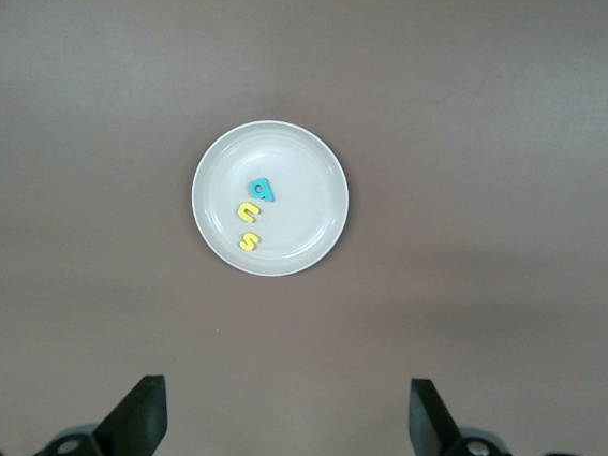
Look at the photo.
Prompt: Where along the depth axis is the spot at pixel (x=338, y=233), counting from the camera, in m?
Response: Approximately 0.538 m.

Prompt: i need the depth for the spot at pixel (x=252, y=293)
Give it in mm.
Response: 579 mm or so.

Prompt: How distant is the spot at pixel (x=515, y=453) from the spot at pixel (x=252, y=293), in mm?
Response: roughly 469 mm

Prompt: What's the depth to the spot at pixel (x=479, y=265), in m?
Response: 0.560 m.

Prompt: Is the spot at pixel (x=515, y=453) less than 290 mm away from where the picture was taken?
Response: no

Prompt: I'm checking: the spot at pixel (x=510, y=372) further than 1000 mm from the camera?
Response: no

